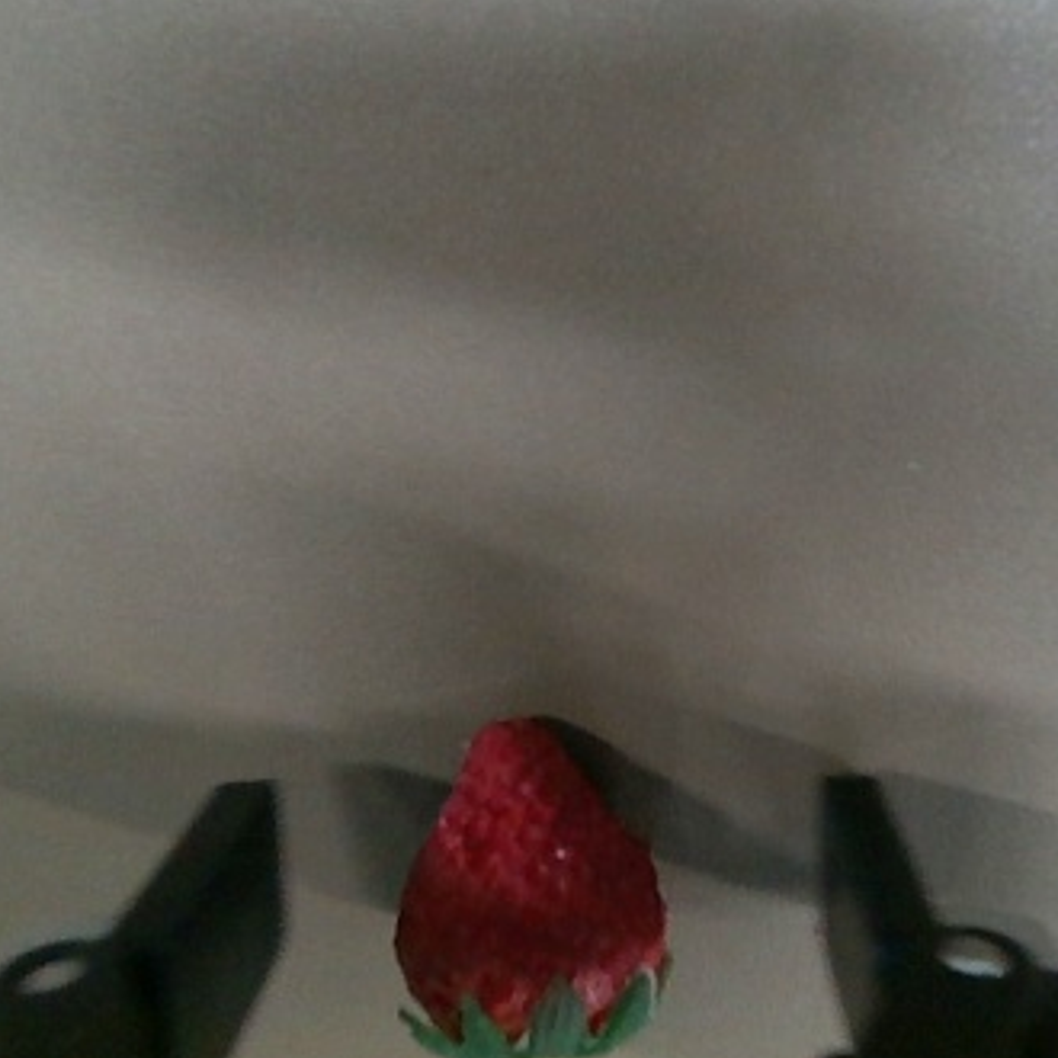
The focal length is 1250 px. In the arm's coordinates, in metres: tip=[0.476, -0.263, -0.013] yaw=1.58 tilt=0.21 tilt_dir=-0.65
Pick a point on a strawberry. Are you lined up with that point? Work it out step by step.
Strawberry: pixel (530, 915)
Going straight down, the gripper lands at: (551, 844)
Offset right in the picture ≈ 0.002 m
Offset up in the picture ≈ 0.008 m, ignoring height (the point only appears below the landing spot because of the viewpoint)
Picture right, in the arm's axes = (cos(yaw), sin(yaw)) = (cos(1.58), sin(1.58)) = (-0.009, 1.000)
Picture up, in the arm's axes = (-sin(yaw), cos(yaw)) = (-1.000, -0.009)
Move = offset right × picture right + offset up × picture up = 0.002 × (-0.009, 1.000) + 0.008 × (-1.000, -0.009) = (-0.008, 0.002) m
Target = tip + move = (0.476, -0.263) + (-0.008, 0.002) = (0.468, -0.261) m
Distance to move = √((-0.008)² + 0.002²) = 0.008 m
Lined up (within 0.02 m)? 0.008 < 0.02, so yes
